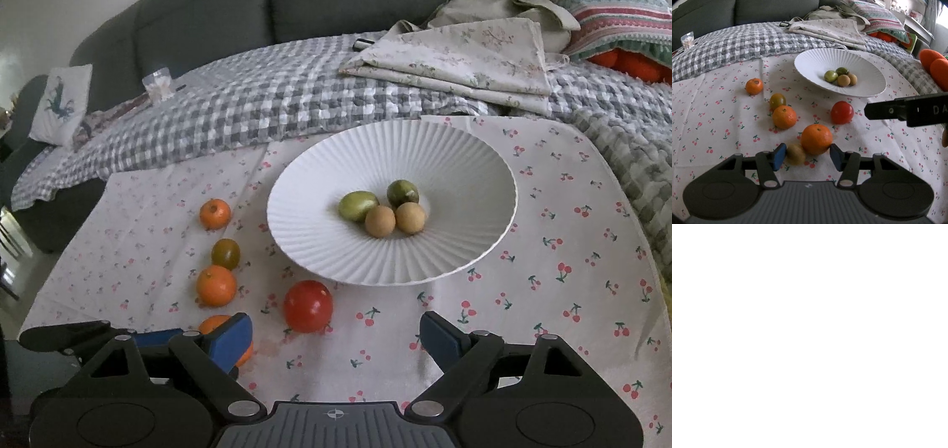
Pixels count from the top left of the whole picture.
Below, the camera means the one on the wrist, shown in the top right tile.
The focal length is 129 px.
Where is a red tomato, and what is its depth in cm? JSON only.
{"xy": [842, 112], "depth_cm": 19.8}
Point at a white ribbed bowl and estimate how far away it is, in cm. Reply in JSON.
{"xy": [810, 65], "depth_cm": 29.2}
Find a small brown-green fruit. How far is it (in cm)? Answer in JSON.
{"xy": [796, 154], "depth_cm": 15.1}
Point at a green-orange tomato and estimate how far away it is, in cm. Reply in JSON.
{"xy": [777, 101], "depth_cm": 21.0}
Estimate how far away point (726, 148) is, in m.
0.165
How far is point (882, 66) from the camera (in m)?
0.354
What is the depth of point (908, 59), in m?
0.352
